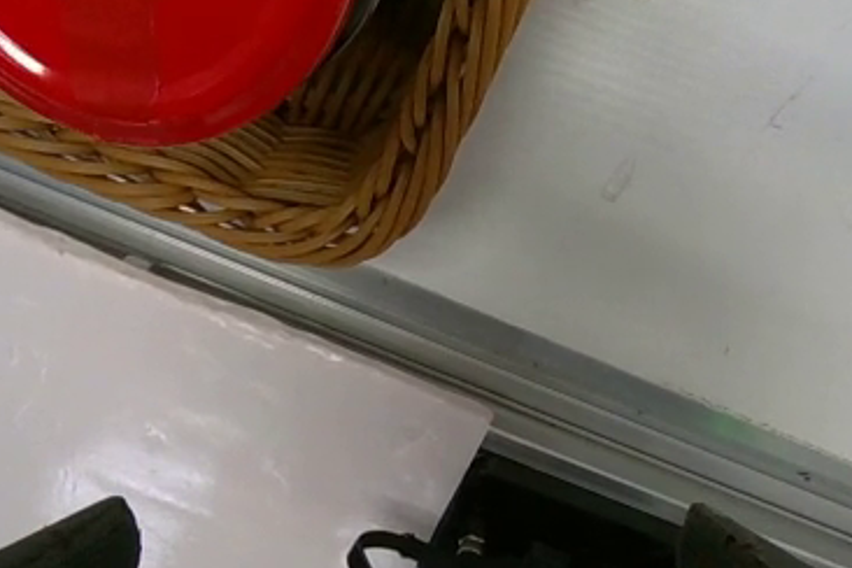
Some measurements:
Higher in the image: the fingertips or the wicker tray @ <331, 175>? the wicker tray @ <331, 175>
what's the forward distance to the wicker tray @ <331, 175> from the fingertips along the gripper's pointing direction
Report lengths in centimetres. 11.5cm
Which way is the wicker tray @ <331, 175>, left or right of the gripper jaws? left
